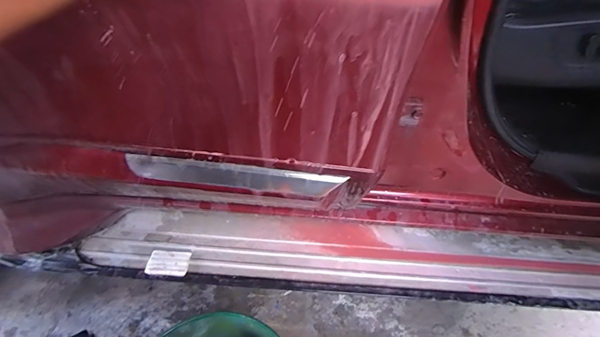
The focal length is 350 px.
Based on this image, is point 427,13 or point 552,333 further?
point 552,333

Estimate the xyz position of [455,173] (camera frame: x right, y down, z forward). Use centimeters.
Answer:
(25.9, 0.8, 58.4)

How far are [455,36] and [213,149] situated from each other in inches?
13.13

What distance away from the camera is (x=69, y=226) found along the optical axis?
0.652 meters

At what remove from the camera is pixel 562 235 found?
0.629 metres

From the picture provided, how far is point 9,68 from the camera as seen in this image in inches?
15.51

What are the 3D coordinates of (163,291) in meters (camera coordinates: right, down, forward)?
(-0.394, 0.355, 1.012)

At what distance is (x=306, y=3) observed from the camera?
1.067ft

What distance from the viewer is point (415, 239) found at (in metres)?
0.761

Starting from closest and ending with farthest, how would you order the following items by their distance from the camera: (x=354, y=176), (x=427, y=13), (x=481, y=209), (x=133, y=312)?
(x=427, y=13) < (x=354, y=176) < (x=481, y=209) < (x=133, y=312)

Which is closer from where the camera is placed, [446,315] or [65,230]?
[65,230]

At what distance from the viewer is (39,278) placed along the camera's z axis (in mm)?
1010

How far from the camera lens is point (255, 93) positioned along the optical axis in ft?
1.344

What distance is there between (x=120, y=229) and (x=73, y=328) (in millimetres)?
410

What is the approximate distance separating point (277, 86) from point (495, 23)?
1.014ft

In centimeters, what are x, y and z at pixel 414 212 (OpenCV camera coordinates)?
(20.4, 7.9, 62.4)

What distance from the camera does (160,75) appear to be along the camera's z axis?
400 millimetres

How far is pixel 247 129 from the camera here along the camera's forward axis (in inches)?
17.58

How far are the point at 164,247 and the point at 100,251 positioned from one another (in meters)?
0.122

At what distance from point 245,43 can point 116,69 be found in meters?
0.150

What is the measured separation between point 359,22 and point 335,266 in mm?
497

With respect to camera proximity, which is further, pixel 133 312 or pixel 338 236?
pixel 133 312

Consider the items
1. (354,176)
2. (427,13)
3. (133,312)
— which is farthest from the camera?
(133,312)
